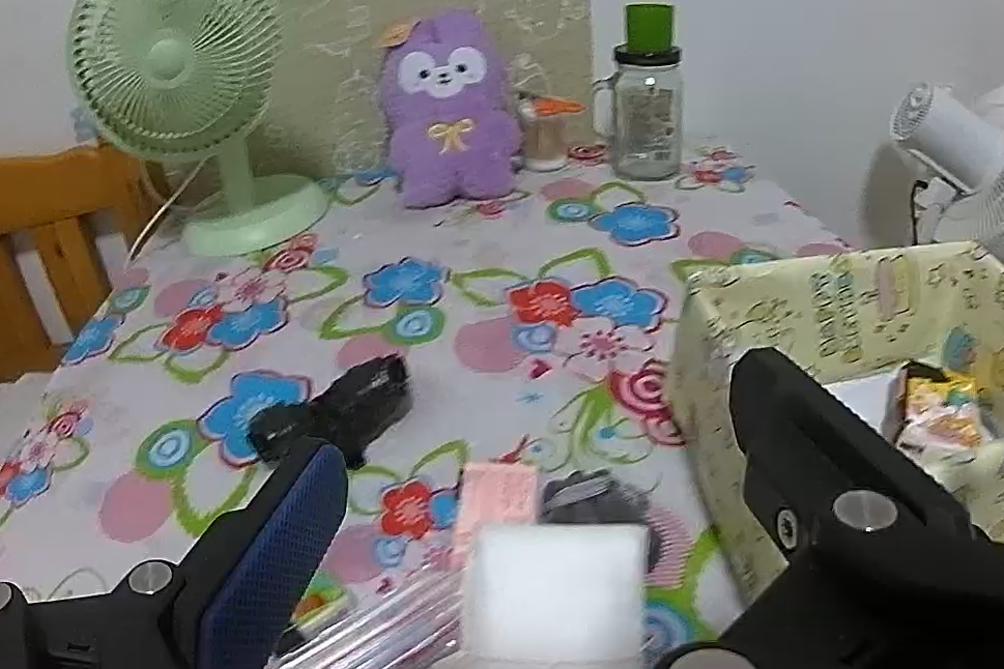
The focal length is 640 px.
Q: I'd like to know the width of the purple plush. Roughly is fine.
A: 129 millimeters
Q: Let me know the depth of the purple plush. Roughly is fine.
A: 621 millimeters
